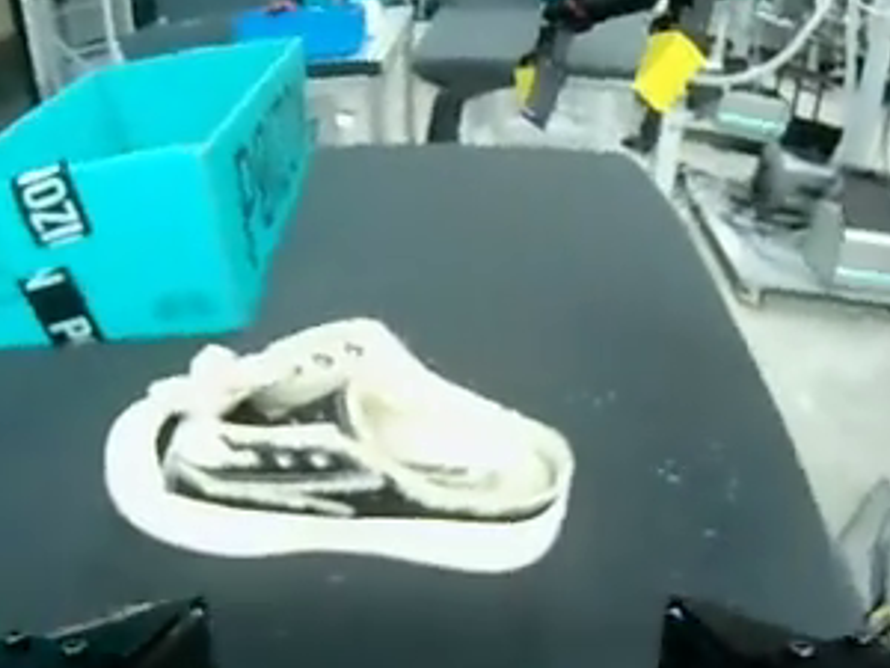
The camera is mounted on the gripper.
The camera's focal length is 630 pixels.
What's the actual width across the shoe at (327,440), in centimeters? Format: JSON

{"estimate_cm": 12.1}

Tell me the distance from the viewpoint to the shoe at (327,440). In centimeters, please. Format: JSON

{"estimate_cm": 26.3}

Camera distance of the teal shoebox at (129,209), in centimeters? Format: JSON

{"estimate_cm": 39.4}

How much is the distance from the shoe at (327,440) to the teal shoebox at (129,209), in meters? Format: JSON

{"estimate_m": 0.263}

